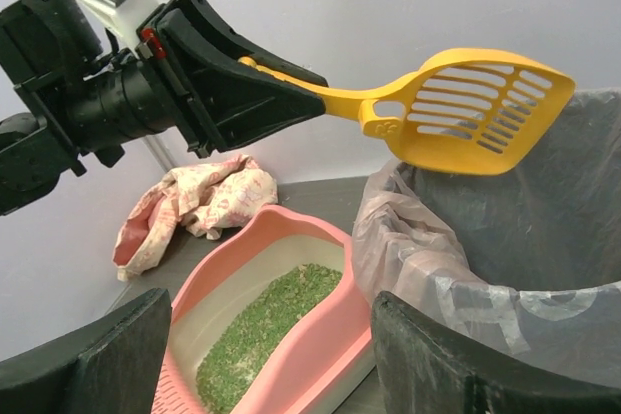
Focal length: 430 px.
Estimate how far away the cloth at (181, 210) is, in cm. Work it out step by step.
Real span ≈ 35.2 cm
Edge pixels: (117, 240), (265, 171)
Span in the image = √((265 − 117)² + (240 − 171)²) = 163 px
Depth = focal length × real span / span in the image = 430 × 35.2 / 163 = 92.9 cm
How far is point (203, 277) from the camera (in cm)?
64.6
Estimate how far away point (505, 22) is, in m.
0.612
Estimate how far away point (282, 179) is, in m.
1.015
